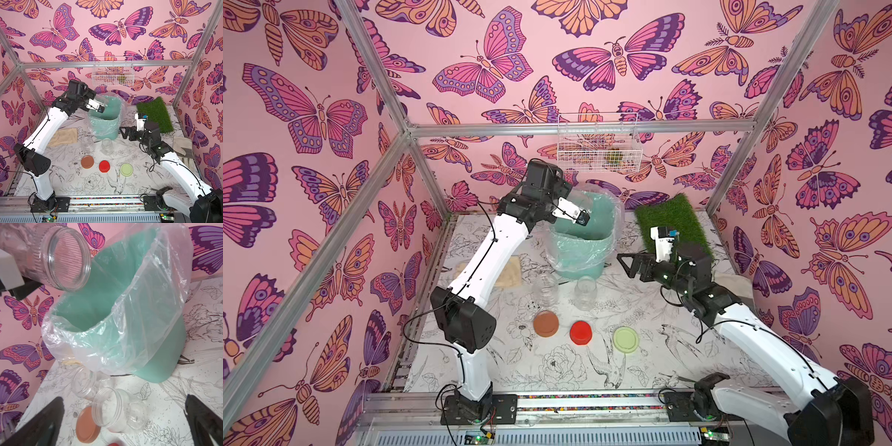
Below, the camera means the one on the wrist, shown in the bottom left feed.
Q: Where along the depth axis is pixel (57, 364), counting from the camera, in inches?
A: 26.8 in
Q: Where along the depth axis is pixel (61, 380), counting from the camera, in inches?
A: 23.3 in
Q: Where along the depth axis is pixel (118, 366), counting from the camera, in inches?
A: 7.1 in
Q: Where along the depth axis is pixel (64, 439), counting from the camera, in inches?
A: 16.4 in
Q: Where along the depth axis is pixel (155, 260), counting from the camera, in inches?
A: 5.8 in
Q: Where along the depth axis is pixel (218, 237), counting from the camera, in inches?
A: 12.7 in
